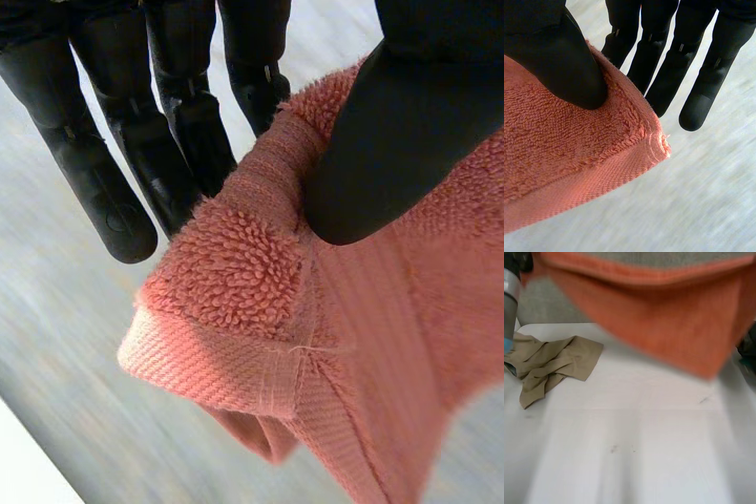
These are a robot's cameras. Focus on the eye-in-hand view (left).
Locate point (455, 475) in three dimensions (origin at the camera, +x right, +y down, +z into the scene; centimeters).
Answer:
(21.5, 23.7, 43.7)

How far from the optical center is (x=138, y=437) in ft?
1.636

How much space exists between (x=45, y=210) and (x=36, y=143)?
0.116 metres

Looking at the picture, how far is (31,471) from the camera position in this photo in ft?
1.629

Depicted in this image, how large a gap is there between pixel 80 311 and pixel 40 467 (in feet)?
0.650

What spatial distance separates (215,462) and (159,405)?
9.5 centimetres

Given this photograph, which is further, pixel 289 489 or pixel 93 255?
pixel 93 255

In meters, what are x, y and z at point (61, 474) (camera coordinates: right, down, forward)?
(-0.238, 0.278, 0.502)

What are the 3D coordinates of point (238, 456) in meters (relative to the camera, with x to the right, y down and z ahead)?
(-0.015, 0.238, 0.475)

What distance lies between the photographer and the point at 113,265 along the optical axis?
563mm

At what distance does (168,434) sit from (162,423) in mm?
15

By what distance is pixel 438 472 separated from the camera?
43.9cm

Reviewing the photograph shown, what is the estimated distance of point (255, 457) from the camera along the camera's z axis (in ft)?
1.543

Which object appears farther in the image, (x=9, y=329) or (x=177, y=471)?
(x=9, y=329)

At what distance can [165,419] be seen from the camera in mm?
499

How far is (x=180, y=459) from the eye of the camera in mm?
484

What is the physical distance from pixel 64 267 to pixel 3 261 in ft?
0.339

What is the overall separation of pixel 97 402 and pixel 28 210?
303 millimetres

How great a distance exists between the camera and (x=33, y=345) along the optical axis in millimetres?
551

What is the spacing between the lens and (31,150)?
2.076 feet
